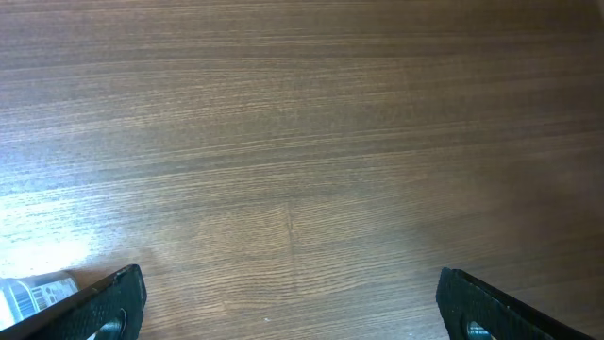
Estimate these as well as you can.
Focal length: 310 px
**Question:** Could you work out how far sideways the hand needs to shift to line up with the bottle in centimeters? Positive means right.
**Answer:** -20.2

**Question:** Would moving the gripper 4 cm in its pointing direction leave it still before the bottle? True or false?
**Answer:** True.

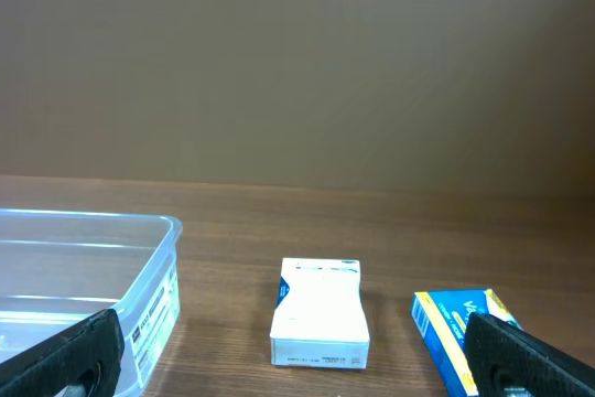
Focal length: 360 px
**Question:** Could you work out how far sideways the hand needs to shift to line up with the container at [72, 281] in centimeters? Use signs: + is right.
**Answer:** -25.4

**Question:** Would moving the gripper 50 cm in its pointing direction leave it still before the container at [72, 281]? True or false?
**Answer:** False.

